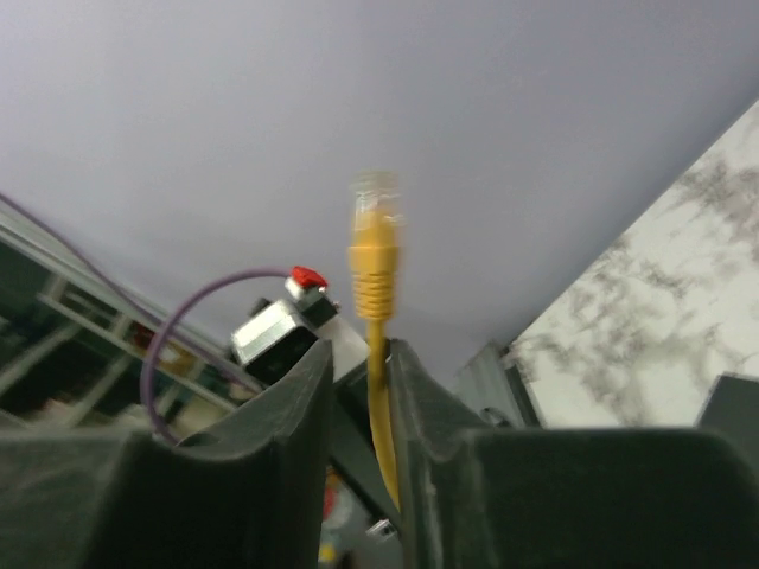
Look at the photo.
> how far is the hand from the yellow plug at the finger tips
About 1.4 inches straight-line.
